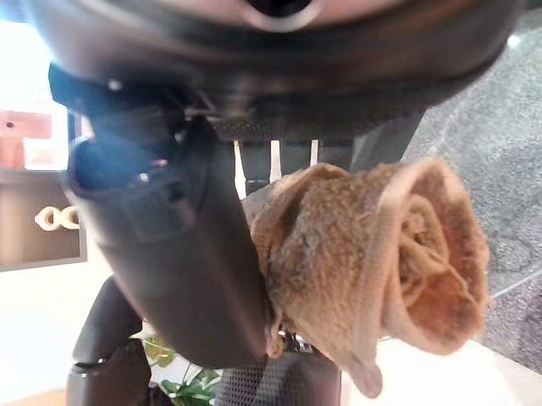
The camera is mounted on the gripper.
How far back from the lens is the point at x=238, y=202? No need to be exact.
7 cm.
Tell me if the point at x=356, y=352 is beyond 5.2 cm from the camera.
Yes.
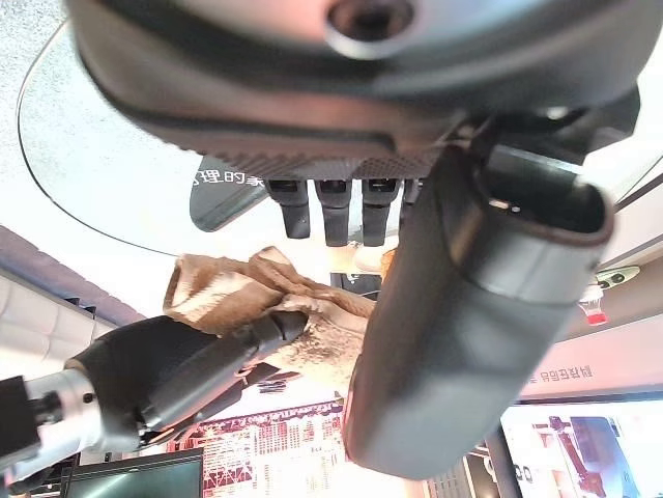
How far back from the lens is the point at x=468, y=413? No need to be exact.
7 cm.
Tell me if the point at x=264, y=316 is beyond 13 cm from the camera.
Yes.
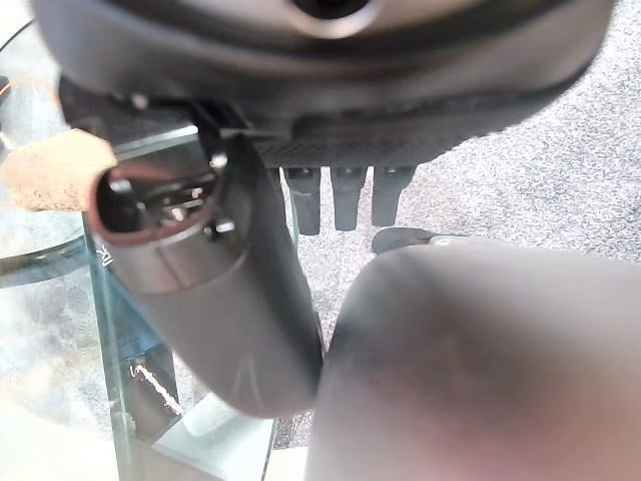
How far back from the lens is the point at x=526, y=286? No need to be exact.
10 cm.
Tell me if the point at x=484, y=229 is beyond 34 cm from the camera.
Yes.
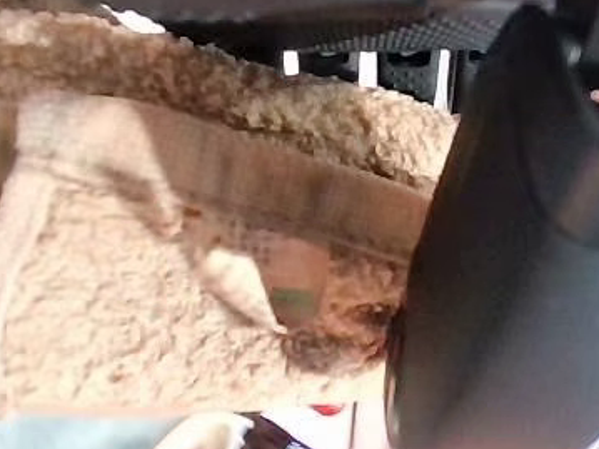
How far back from the lens is the point at x=259, y=162? No need to be exact.
9 cm.
Tell me if the point at x=581, y=274 is beyond 7 cm from the camera.
No.
